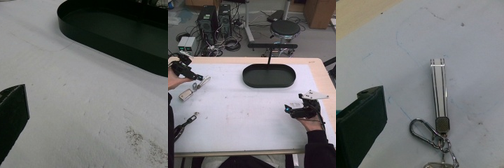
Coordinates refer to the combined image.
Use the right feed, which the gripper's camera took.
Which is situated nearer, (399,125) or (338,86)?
(399,125)

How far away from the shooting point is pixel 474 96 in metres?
0.187

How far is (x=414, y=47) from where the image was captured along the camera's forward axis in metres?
0.217

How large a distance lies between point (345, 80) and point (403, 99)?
80 millimetres

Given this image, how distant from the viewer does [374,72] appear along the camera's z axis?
0.692ft

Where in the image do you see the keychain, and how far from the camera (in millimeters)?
[440,92], 190 millimeters

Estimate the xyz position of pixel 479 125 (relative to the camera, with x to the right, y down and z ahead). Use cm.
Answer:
(7.3, 5.1, 17.6)

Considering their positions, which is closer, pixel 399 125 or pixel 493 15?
pixel 399 125

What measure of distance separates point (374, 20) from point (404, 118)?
15.1cm

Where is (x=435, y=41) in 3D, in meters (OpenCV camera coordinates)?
(0.023, -0.060, 0.216)

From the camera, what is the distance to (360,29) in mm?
235

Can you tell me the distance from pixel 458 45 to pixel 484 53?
0.129 feet

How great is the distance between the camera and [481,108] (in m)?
0.182

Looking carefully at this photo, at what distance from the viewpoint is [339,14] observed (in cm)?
27.0

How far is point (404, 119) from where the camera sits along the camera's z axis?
18.8 centimetres

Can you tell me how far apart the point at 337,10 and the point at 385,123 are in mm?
254

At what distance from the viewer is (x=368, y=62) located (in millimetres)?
216

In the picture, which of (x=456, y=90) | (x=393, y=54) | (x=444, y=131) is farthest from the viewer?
(x=393, y=54)
